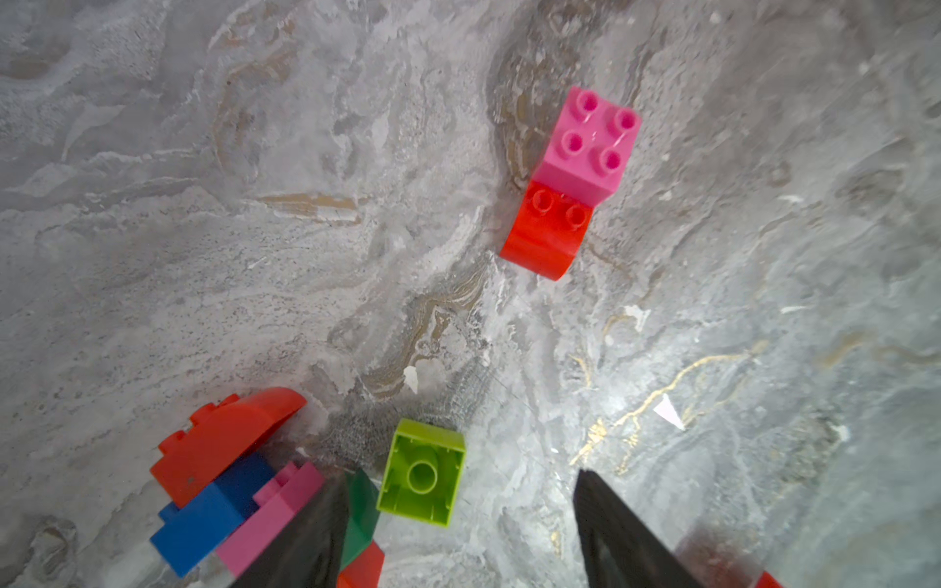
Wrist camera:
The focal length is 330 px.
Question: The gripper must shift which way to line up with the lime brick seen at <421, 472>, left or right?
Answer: The lime brick seen at <421, 472>? left.

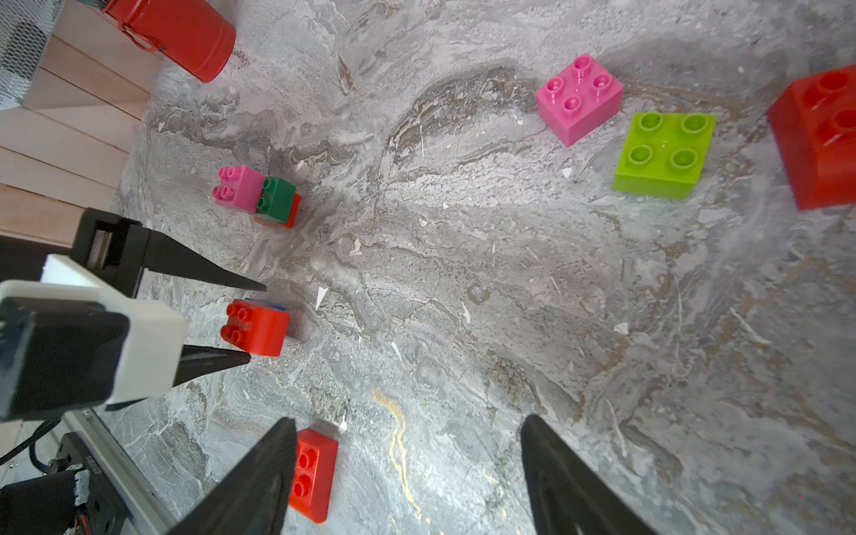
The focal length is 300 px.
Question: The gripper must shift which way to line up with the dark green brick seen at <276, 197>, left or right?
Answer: The dark green brick seen at <276, 197>? left.

